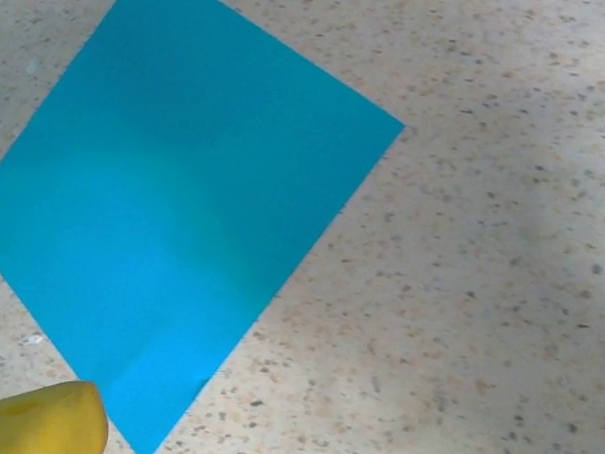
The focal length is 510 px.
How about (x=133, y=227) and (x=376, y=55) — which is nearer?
(x=376, y=55)

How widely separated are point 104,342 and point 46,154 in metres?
0.119

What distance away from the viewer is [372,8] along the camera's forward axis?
0.774 ft

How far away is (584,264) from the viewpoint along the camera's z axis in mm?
181

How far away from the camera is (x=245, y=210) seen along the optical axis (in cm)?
24.4

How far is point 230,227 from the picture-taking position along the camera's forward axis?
0.806 ft

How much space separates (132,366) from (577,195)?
214 mm

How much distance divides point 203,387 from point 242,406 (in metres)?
0.022

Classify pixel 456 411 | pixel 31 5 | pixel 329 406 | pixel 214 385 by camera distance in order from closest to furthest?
1. pixel 456 411
2. pixel 329 406
3. pixel 214 385
4. pixel 31 5

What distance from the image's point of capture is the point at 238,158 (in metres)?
0.251

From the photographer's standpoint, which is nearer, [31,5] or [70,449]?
[70,449]

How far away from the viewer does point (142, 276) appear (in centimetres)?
26.1

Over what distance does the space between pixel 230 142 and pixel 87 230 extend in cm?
9.4

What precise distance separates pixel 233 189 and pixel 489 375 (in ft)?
0.464

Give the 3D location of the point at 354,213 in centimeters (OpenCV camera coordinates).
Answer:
(2.3, -0.6, 22.2)

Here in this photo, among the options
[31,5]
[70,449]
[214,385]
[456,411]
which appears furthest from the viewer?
[31,5]

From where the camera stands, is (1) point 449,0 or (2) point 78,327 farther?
(2) point 78,327

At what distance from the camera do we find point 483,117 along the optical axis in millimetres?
206

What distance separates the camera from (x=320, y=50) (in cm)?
24.3

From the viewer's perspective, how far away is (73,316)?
0.275 m

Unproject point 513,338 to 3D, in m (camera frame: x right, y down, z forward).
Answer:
(0.080, 0.042, 0.187)

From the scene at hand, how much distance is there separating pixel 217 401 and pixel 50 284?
4.76 inches

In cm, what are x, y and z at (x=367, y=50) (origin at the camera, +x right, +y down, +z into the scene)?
(3.0, -8.2, 23.3)
